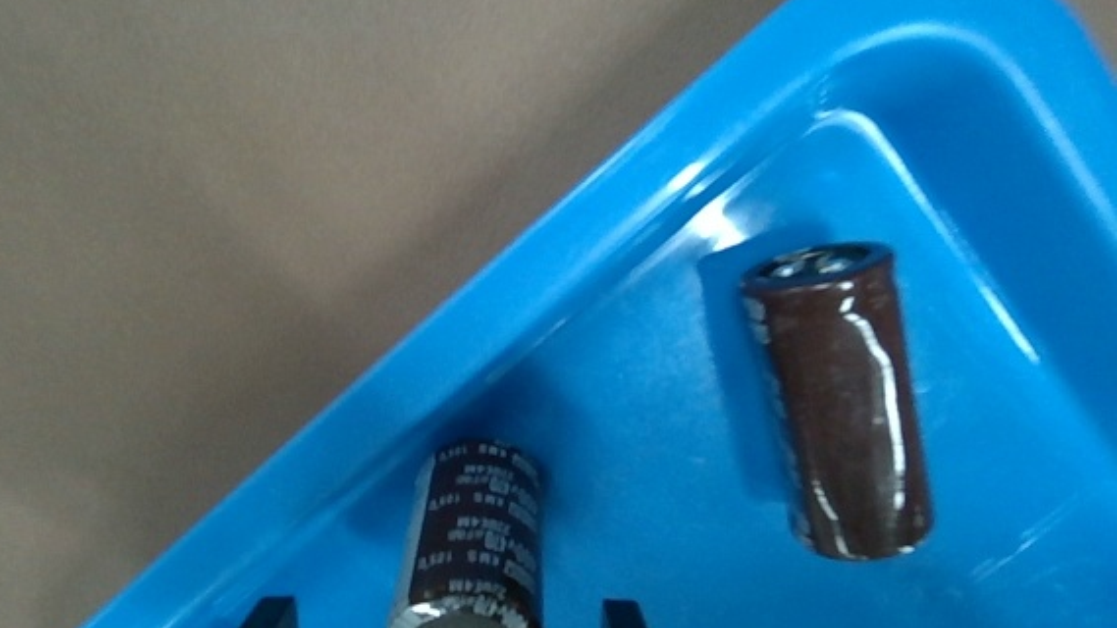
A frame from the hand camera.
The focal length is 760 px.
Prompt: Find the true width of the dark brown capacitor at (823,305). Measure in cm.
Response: Somewhere near 2.5 centimetres.

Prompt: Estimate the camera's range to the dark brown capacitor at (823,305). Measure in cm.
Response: 14.0 centimetres.

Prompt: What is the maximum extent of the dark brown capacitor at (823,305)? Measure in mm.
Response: Somewhere around 65 millimetres.

